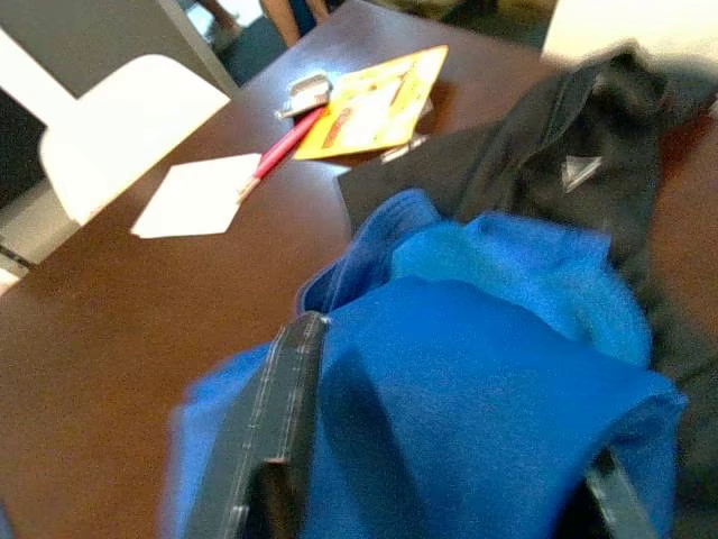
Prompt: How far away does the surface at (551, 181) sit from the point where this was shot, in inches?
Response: Estimated at 10.3 inches.

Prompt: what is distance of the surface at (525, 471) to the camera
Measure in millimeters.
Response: It's roughly 71 millimeters from the lens.

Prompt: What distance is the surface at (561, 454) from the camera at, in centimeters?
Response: Close to 7.0 centimeters.

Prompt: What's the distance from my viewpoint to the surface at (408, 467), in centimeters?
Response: I'd estimate 8.8 centimeters.

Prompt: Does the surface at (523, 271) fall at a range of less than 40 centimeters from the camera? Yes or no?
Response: Yes

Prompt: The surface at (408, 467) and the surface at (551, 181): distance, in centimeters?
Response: ~21.8 centimeters

